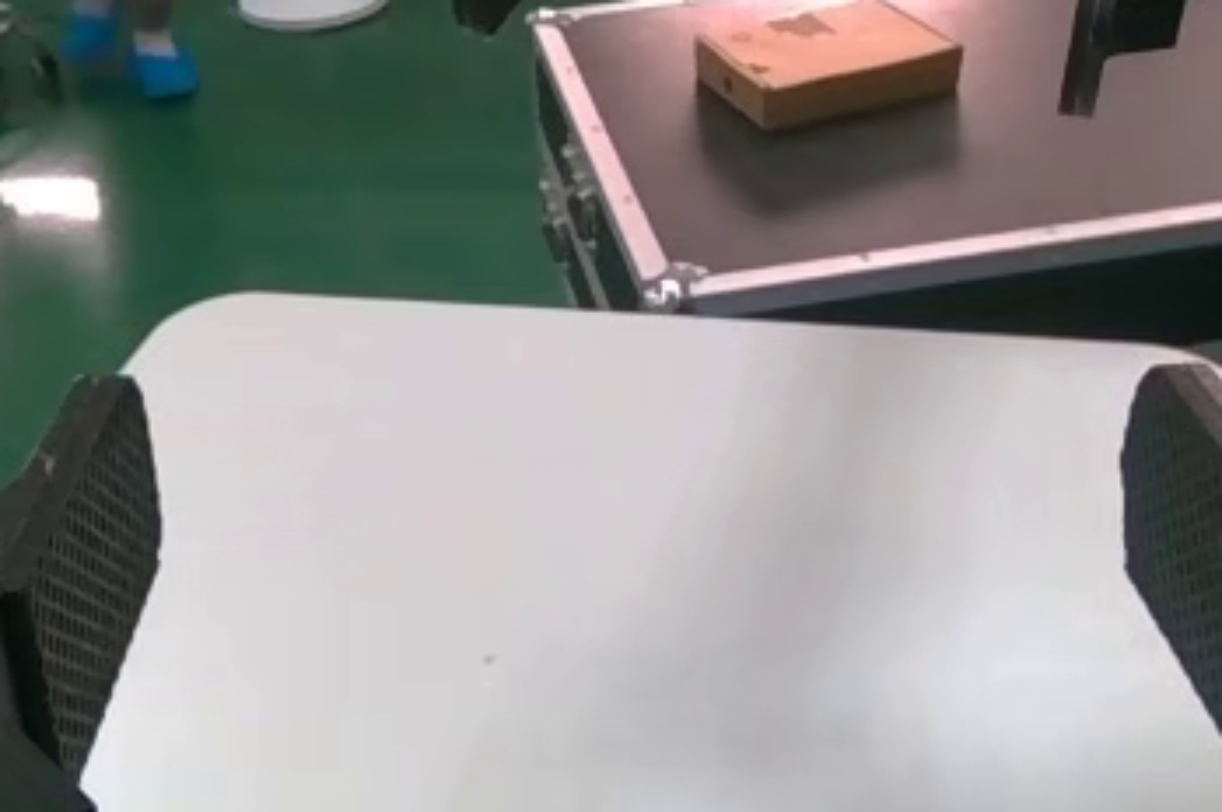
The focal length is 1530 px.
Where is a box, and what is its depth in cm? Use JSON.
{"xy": [810, 68], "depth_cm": 161.6}
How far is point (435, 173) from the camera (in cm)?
281.6
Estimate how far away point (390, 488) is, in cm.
72.6
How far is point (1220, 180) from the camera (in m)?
1.45
